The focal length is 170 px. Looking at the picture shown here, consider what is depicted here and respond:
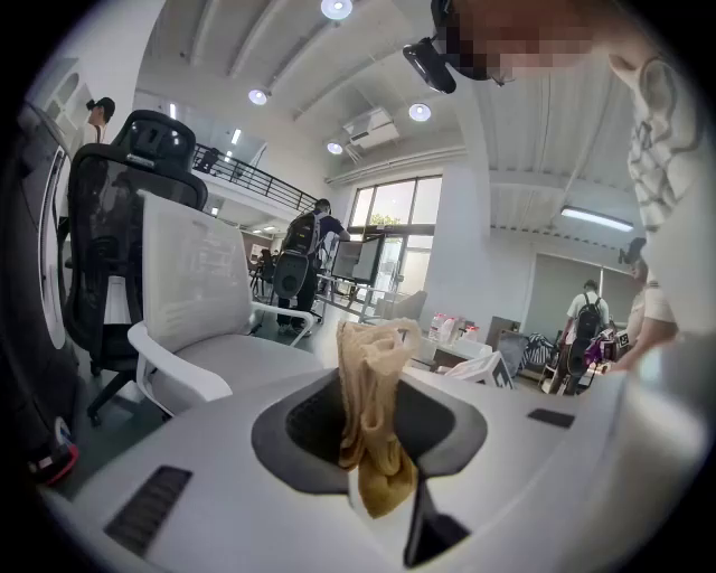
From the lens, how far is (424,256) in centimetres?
431.7

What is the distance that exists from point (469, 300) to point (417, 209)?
114.02 inches

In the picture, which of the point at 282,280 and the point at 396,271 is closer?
the point at 282,280

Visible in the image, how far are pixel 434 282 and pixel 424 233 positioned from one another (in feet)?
4.703

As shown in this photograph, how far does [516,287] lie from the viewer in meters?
2.754

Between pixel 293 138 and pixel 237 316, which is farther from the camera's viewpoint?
pixel 293 138

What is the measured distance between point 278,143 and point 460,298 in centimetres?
700.7

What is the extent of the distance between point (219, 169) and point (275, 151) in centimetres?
186.6

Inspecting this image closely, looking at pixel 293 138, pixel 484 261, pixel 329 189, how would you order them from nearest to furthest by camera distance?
1. pixel 484 261
2. pixel 293 138
3. pixel 329 189

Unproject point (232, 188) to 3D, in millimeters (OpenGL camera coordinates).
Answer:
(-3734, 2789, -3830)

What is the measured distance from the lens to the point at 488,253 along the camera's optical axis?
10.366 ft

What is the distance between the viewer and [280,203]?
4.947 metres

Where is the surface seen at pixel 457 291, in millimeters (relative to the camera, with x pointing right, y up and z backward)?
(2175, -163, -3526)

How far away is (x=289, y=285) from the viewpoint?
4.995 ft

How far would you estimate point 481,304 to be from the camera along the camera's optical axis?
3.167 m

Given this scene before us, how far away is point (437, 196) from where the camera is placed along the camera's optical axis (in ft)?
13.724

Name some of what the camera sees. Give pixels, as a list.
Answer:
- tan-yellow cloth (375, 420)
- black chair (124, 225)

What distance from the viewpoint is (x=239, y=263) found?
607mm
